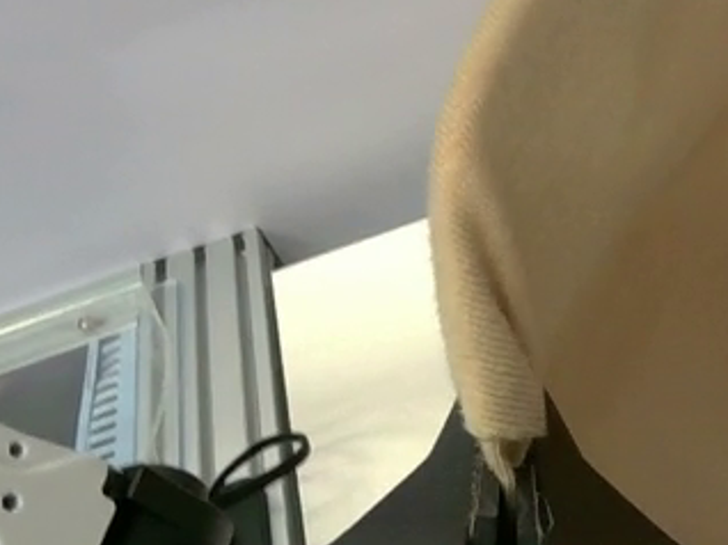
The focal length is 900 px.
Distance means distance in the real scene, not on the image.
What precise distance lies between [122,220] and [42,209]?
50mm

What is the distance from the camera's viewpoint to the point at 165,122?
600mm

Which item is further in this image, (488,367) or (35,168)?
(35,168)

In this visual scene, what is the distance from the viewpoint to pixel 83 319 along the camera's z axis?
0.665 m

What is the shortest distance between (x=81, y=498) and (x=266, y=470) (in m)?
0.189

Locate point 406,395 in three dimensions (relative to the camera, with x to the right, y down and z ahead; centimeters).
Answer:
(2.6, 7.2, 53.0)

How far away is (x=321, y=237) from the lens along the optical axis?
68.5 cm

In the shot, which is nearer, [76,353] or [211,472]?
[211,472]

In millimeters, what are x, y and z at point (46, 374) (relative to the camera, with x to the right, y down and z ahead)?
(-209, 69, 642)

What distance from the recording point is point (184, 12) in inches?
21.57

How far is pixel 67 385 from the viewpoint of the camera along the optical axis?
0.629 metres

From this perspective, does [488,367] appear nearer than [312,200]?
Yes

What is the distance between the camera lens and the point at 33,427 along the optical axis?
616 millimetres

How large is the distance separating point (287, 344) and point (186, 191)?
0.135 m

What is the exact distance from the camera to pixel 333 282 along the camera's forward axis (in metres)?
0.612

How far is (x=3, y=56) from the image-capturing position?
1.817 ft

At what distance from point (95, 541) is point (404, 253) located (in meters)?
0.314

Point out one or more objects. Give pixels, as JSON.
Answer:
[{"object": "beige t-shirt", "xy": [692, 191]}]
